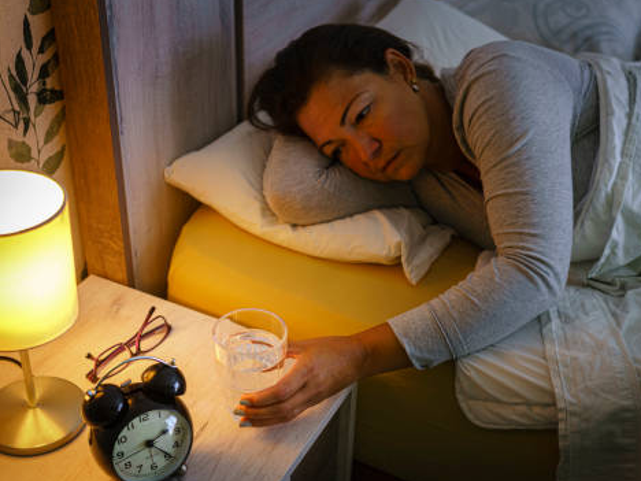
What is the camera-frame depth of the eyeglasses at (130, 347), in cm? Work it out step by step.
Opposite edges: (85, 377), (166, 318)
Real size parallel to the image plane ≈ 16.3 cm
Size in pixels = √((166 - 85)² + (377 - 318)²) = 100 px
Focal length ≈ 610 px
Depth = focal length · real size / size in pixels = 610 · 16.3 / 100 = 99.4 cm
